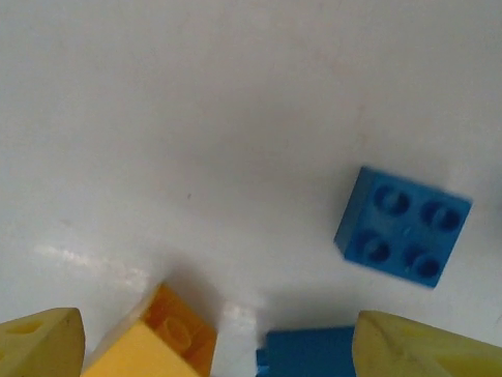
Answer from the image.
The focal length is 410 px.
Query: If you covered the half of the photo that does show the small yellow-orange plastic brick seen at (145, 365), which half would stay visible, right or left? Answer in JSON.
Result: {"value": "right"}
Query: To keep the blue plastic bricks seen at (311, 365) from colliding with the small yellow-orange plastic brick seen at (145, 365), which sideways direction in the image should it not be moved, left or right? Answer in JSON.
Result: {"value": "left"}
